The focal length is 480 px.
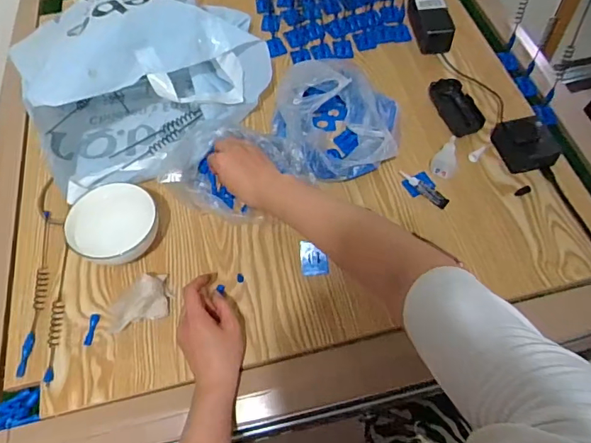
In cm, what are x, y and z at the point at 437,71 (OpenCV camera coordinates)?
(24.6, -25.8, 80.9)

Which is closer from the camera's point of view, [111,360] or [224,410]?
[224,410]

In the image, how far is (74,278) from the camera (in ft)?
2.113

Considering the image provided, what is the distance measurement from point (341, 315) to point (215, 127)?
324 mm

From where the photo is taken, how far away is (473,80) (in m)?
0.801

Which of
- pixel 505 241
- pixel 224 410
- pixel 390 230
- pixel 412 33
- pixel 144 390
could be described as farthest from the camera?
pixel 412 33

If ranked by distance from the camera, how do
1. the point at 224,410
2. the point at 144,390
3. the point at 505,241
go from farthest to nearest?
the point at 505,241 → the point at 144,390 → the point at 224,410

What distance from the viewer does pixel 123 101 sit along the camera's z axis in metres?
0.807

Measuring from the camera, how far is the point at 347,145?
72.2 cm

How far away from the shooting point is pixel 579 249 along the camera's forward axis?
25.04 inches

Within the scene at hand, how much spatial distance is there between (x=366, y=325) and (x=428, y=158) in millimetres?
291

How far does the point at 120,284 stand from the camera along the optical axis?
633mm

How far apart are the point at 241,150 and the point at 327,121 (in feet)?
0.695

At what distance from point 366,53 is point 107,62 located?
443mm

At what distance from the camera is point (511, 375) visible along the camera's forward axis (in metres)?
0.310

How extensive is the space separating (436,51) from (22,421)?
818 millimetres

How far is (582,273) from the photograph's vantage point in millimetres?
622

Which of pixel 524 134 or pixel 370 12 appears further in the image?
pixel 370 12

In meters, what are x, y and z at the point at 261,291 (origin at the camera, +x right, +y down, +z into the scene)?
(-0.043, 0.091, 0.625)

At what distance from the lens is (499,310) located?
35.9 centimetres

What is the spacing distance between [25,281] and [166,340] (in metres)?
0.215

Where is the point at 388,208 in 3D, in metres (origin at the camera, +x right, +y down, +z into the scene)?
(0.135, -0.019, 0.685)
